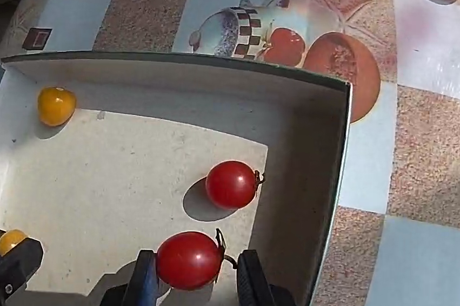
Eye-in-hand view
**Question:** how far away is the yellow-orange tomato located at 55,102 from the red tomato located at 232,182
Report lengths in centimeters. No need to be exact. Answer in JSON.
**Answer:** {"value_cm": 12}

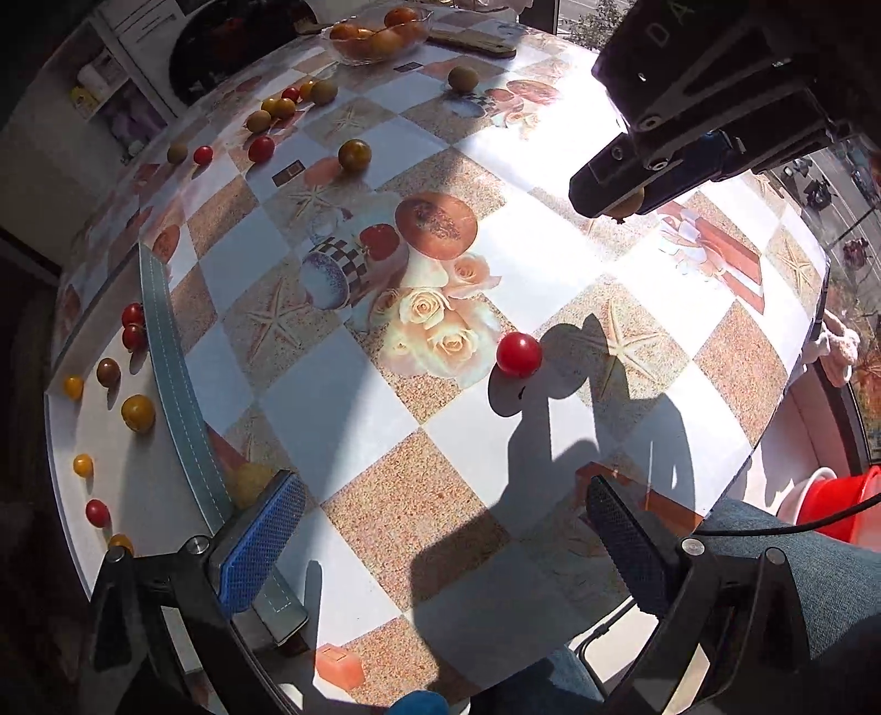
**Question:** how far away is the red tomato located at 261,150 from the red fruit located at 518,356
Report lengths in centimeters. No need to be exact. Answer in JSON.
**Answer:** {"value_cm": 26}

